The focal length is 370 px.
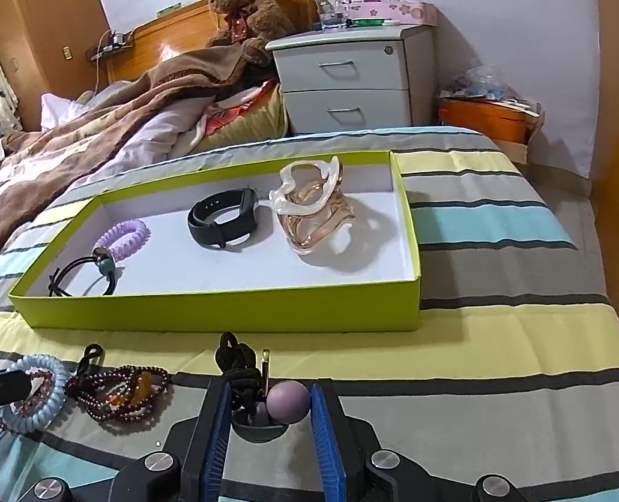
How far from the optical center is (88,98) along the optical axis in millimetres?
1766

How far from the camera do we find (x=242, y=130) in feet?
3.31

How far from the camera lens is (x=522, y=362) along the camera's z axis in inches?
5.88

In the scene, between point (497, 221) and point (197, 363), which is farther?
point (497, 221)

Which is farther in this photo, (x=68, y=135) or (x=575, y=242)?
(x=68, y=135)

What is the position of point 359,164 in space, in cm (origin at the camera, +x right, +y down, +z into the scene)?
(4.0, -6.8, 28.4)

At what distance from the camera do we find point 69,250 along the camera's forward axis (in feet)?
0.91

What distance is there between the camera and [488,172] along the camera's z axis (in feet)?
0.98

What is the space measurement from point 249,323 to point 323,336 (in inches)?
1.52

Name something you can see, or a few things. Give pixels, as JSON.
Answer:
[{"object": "black cord", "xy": [238, 370]}]

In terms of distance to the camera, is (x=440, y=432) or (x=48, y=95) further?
(x=48, y=95)

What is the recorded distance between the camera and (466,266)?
20.8 centimetres

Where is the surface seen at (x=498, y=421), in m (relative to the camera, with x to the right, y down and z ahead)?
(0.082, 0.068, 0.129)

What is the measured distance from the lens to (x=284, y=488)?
0.12 metres

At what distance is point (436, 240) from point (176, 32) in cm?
188.5

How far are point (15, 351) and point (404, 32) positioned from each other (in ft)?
3.40

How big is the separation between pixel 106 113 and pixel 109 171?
0.72 meters

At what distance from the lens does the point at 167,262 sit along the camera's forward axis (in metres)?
0.26
